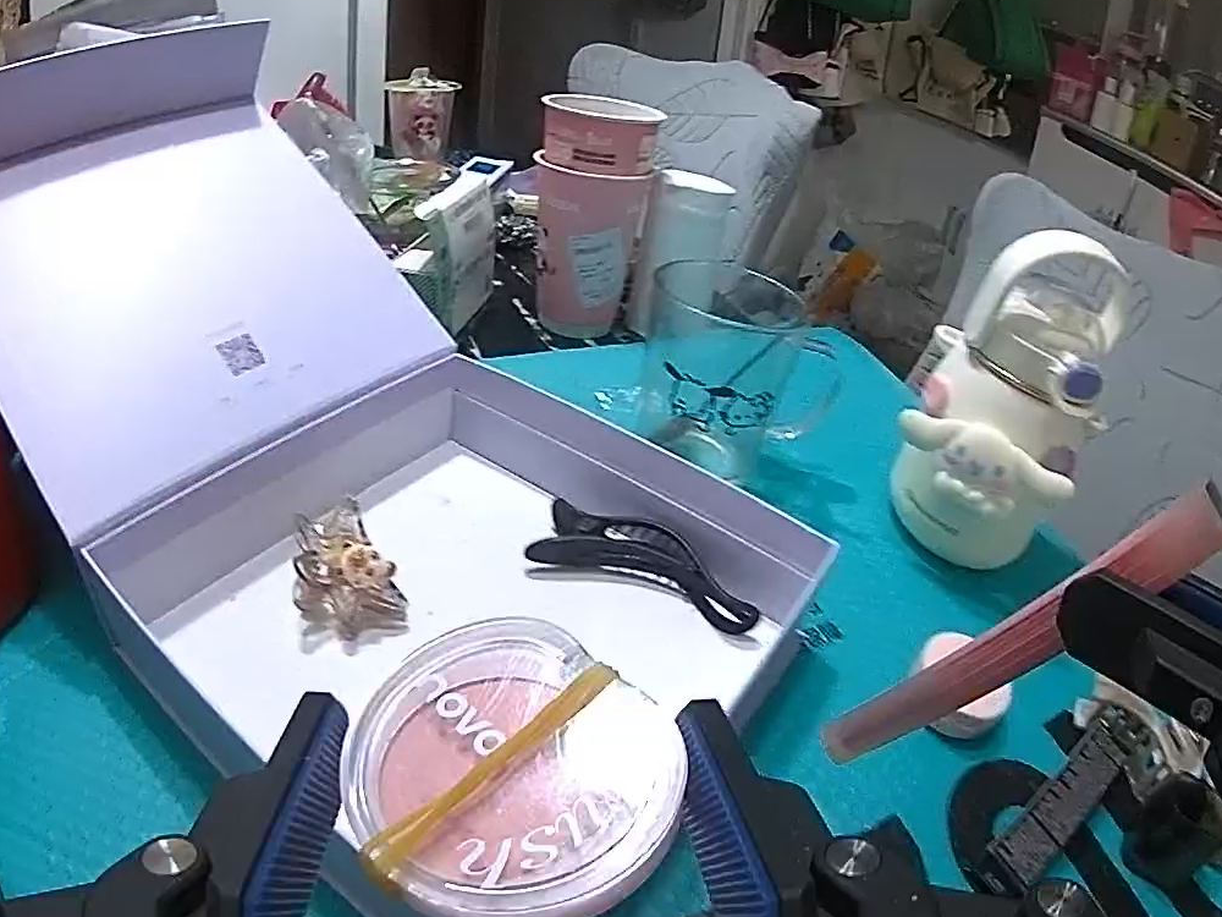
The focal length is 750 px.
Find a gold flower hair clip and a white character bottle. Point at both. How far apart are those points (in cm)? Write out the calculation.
Gold flower hair clip: pixel (351, 576), depth ~ 30.2 cm
White character bottle: pixel (1008, 423), depth ~ 31.2 cm
Gap across the image ~ 32.3 cm
Depth gap = 31.2 - 30.2 = 1.0 cm
Straight-line distance = sqrt(gap across the image**2 + depth gap**2) = sqrt(32.3**2 + 1.0**2) = 32.3 cm
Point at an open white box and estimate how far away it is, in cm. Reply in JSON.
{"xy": [214, 631], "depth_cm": 30.7}
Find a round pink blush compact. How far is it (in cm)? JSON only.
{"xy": [495, 790], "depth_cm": 10.4}
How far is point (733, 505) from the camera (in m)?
0.325
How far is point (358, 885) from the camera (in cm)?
20.3
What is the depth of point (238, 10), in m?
0.806
